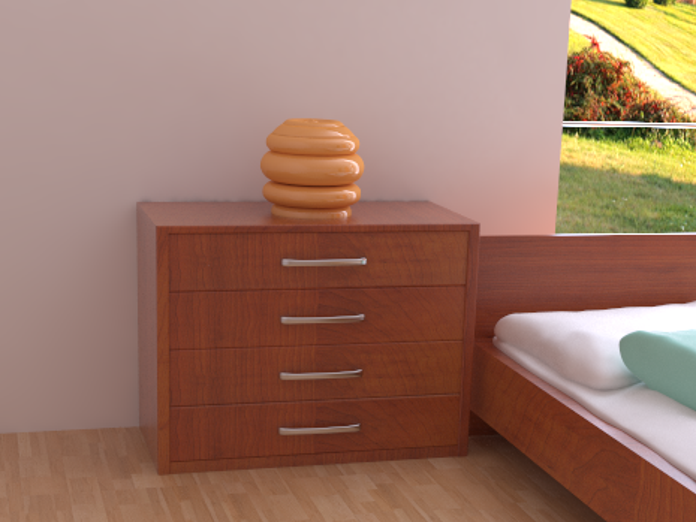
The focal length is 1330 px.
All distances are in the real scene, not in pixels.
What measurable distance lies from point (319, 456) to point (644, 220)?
329 centimetres

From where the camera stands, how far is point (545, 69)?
3.78 meters

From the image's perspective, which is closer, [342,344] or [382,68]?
[342,344]

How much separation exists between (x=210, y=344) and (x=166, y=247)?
0.87 ft

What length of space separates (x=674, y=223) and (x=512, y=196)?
8.69 ft

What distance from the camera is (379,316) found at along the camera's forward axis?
334cm

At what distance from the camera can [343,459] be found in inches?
133

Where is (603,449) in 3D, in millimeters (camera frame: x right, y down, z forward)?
(545, 400, 2786)

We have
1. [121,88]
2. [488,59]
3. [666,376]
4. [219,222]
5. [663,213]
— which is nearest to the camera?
[666,376]

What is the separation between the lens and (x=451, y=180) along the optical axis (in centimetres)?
376

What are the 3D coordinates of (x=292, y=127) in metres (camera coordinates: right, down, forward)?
(-0.14, -0.33, 3.34)

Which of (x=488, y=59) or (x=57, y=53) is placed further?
(x=488, y=59)

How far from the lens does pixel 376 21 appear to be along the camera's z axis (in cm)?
363

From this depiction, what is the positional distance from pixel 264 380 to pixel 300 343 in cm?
13

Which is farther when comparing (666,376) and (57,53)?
(57,53)

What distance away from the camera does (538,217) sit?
152 inches

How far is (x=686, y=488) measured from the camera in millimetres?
2449

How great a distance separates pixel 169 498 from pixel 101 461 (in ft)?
1.08

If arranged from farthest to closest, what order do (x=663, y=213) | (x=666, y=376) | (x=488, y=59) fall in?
(x=663, y=213), (x=488, y=59), (x=666, y=376)

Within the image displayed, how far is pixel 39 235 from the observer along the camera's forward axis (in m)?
3.49

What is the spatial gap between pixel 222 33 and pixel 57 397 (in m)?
1.06

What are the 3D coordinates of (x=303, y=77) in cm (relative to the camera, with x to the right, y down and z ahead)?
(-12, -49, 360)

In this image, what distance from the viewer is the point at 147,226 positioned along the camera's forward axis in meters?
3.32
